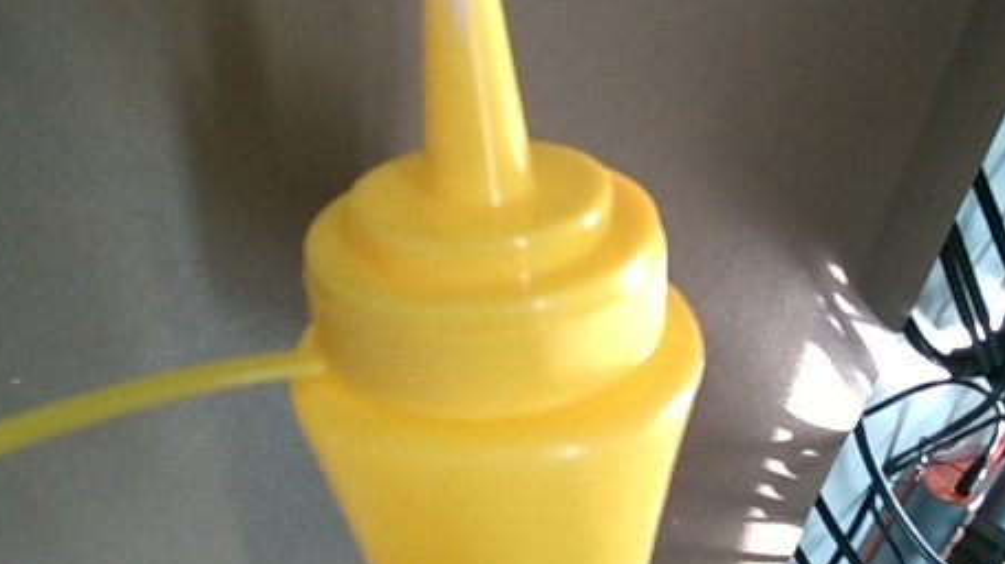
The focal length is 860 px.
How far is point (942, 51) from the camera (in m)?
0.256
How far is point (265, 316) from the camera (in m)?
0.195
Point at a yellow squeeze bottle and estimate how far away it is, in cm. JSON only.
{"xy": [505, 340], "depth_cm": 9.2}
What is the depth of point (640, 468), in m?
0.104
